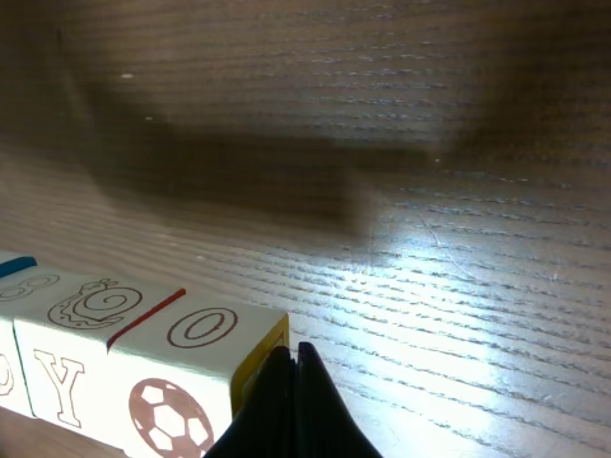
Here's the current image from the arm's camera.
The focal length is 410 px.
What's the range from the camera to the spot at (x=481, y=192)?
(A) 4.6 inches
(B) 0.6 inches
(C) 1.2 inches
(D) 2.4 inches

A

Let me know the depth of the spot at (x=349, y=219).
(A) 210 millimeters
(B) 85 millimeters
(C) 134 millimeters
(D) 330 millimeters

C

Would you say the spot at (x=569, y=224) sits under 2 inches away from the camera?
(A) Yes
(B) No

B

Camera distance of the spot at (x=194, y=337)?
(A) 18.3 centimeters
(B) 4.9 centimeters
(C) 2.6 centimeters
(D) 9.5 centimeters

D

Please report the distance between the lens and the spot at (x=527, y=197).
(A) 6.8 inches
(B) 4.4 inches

B

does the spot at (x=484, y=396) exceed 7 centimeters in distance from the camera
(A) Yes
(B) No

A

